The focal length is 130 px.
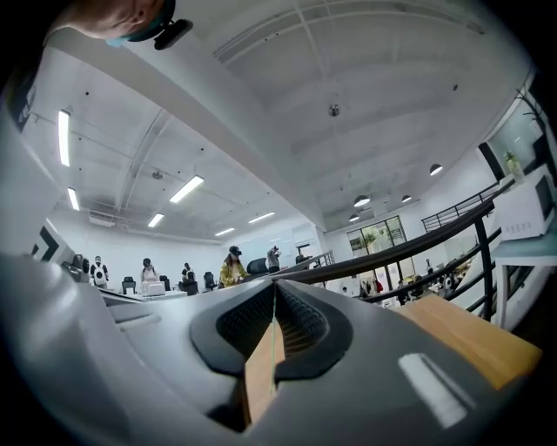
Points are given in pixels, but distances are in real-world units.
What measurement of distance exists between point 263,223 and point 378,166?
5.520 m

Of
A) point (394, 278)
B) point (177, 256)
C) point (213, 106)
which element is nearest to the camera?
point (213, 106)

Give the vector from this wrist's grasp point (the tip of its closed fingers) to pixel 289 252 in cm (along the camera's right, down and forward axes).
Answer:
(47.5, 129.9, 536.1)

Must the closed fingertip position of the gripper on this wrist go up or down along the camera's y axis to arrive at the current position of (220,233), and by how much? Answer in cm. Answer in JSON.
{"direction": "down", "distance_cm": 62.9}

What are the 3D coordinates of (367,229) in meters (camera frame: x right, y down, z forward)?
(4.447, 0.459, 5.805)

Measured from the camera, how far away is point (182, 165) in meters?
2.749

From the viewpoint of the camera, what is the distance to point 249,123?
132.6 cm

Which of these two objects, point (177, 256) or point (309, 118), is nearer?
point (309, 118)

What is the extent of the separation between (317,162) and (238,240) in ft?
17.243

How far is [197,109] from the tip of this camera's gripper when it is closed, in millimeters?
1187

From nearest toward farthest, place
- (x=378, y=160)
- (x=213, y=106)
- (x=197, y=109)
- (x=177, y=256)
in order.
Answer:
1. (x=197, y=109)
2. (x=213, y=106)
3. (x=378, y=160)
4. (x=177, y=256)

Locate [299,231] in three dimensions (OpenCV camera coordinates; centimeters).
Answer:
(97.5, 49.7, 589.2)

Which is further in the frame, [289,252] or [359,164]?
[289,252]

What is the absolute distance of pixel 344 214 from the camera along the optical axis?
6.459 m

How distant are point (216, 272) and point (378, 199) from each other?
9246mm

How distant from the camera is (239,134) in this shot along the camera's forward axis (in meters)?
1.047

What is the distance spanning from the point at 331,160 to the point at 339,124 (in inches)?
50.99

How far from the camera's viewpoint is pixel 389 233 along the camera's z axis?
529.3 centimetres

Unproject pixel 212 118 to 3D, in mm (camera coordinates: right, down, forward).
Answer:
(-501, -783, 794)

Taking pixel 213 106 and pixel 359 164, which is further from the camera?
pixel 359 164

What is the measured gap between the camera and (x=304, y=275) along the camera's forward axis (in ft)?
2.419

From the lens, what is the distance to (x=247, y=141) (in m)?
1.155

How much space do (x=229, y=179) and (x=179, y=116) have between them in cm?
318.4

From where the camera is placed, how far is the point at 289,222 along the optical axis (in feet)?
19.640

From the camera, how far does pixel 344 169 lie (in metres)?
4.158

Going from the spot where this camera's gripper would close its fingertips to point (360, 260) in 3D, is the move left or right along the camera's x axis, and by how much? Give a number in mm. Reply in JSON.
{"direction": "right", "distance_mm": 447}

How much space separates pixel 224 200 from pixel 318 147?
12.287ft
